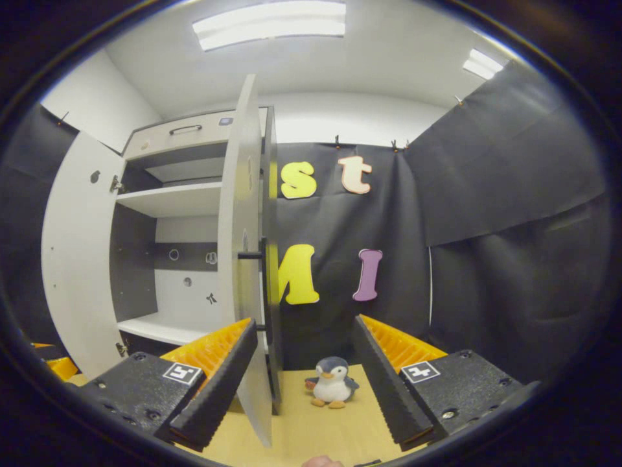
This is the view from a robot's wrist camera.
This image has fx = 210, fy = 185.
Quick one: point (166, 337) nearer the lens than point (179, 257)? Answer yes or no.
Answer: yes
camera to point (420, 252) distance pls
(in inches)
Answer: 38.0
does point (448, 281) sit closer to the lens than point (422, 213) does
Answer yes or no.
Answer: yes
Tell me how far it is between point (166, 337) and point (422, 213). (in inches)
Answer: 49.2
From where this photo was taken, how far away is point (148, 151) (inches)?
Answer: 17.5
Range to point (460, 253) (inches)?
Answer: 29.4
